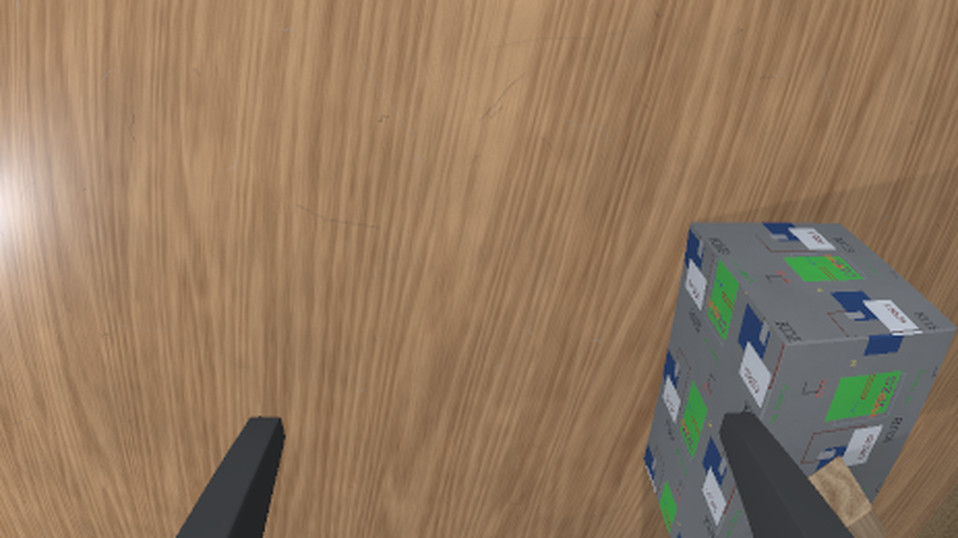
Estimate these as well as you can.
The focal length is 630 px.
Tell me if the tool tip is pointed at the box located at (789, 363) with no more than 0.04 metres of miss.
no
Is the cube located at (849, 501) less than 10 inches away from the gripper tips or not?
yes
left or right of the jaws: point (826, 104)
right
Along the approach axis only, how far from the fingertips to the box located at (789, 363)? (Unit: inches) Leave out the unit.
2.3
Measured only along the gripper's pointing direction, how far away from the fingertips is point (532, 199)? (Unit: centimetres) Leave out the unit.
15.5
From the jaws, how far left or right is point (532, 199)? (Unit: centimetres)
right: 2.1
